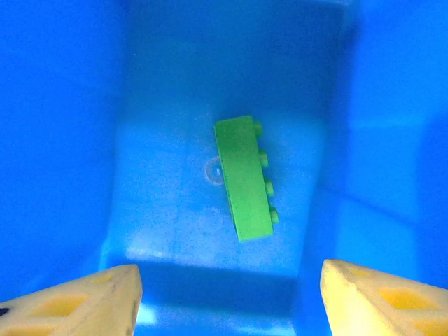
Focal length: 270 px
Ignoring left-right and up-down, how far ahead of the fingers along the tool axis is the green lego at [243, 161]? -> 58 millimetres from the fingertips.
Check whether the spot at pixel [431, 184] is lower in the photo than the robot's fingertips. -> No.
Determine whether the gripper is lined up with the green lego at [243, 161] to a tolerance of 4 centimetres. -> Yes
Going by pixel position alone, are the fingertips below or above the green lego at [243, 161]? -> The fingertips appear below the green lego at [243, 161] in the image.
